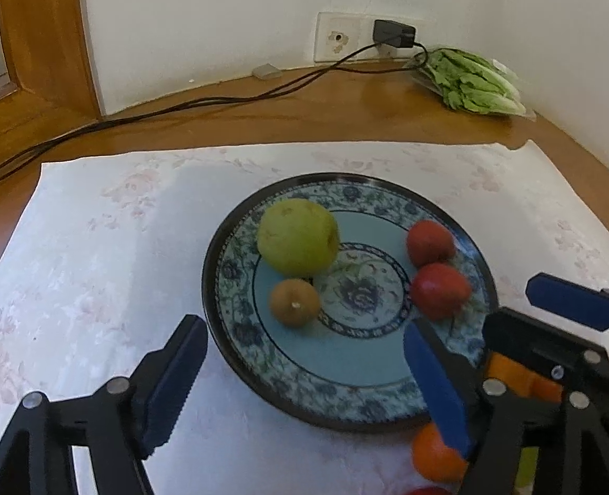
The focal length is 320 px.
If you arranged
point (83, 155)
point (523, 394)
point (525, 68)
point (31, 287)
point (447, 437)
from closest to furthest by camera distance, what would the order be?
point (447, 437), point (523, 394), point (31, 287), point (83, 155), point (525, 68)

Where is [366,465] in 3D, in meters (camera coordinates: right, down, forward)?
(0.029, 0.104, 0.125)

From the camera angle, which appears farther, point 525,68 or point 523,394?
point 525,68

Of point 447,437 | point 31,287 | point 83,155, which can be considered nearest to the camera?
point 447,437

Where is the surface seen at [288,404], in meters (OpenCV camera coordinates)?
(-0.007, 0.068, 0.128)

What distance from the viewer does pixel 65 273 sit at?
0.17 meters

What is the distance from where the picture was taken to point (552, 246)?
232mm

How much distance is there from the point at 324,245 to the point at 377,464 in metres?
0.12

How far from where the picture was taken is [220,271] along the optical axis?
171mm

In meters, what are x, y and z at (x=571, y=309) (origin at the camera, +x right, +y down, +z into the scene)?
(0.136, 0.033, 0.119)

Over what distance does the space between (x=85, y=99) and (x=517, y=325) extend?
1.416ft

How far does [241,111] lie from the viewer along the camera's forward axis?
341 mm

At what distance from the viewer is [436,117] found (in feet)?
1.26

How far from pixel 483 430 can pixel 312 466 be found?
9.5 centimetres

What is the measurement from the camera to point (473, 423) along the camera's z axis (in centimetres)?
6.2

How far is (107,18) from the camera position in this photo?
0.24 metres

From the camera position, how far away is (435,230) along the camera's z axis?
0.609 feet

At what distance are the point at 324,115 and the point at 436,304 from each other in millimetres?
265

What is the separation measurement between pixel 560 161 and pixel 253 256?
49.1cm

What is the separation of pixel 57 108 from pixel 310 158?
0.984 feet

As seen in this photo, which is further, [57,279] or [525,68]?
[525,68]

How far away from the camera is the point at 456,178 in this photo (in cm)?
28.1

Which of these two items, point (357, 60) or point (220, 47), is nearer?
point (220, 47)
